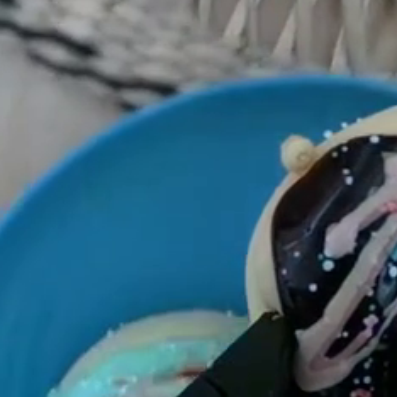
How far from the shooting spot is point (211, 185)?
0.17 m

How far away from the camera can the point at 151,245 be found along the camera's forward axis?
166 mm

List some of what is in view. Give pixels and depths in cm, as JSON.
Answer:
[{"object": "mint-iced donut", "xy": [131, 391], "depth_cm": 14.6}]

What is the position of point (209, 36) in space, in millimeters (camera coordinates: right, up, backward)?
(4, 46, -160)

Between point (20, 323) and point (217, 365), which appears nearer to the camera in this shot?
point (217, 365)

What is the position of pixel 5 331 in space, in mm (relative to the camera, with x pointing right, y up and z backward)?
(-54, -38, -163)

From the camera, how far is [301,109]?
15.9cm

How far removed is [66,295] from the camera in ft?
0.54

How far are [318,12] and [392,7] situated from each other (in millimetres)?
23

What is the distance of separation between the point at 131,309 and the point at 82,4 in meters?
0.09

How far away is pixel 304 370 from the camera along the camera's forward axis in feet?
0.29

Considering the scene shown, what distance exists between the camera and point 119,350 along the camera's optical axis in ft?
0.50

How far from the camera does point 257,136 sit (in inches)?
6.39

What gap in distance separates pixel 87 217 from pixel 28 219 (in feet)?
0.05

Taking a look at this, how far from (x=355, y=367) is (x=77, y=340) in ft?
0.33

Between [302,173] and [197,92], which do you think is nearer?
[302,173]

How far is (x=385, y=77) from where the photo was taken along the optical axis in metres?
0.16

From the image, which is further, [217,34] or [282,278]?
[217,34]
